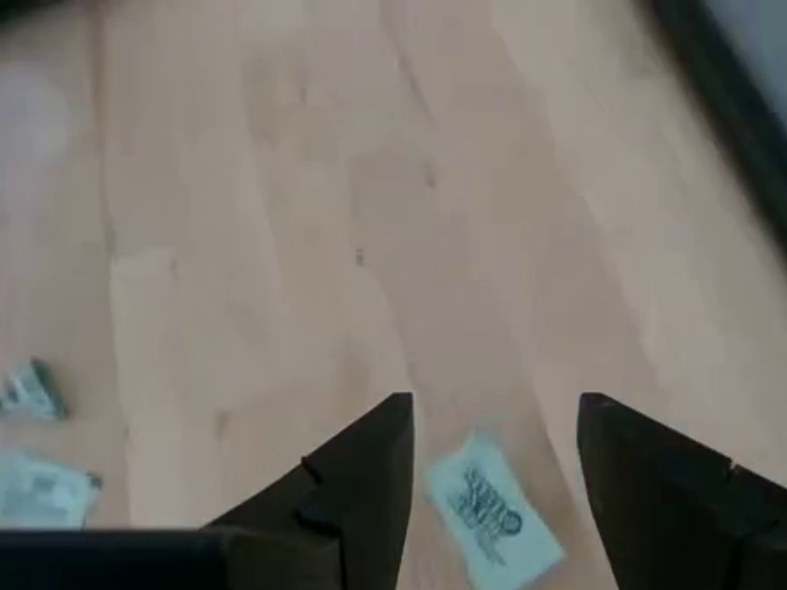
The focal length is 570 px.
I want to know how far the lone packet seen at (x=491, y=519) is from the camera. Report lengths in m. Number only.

0.212

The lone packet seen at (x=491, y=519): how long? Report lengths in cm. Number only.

5.5

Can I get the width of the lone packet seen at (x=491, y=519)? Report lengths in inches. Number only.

1.2

